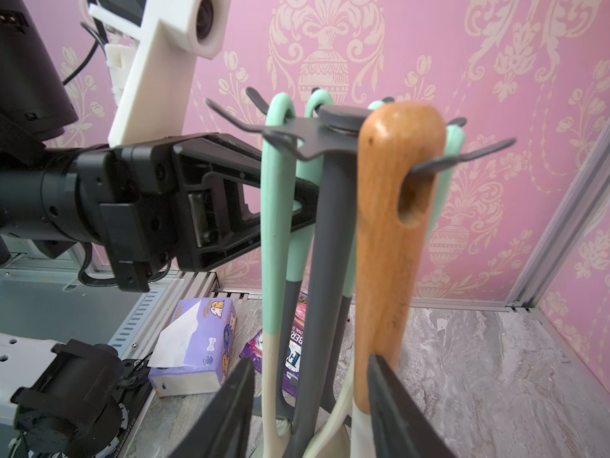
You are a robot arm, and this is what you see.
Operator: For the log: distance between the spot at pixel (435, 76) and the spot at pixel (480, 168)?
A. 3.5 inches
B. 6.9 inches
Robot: B.
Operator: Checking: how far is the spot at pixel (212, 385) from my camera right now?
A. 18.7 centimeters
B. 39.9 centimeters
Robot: B.
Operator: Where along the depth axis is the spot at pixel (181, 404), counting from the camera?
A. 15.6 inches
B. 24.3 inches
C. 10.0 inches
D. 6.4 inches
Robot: A.
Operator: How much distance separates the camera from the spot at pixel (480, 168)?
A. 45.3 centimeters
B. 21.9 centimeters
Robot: A.
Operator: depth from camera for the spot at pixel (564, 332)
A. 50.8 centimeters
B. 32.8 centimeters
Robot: A.
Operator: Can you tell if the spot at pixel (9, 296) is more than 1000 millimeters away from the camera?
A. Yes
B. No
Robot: B.
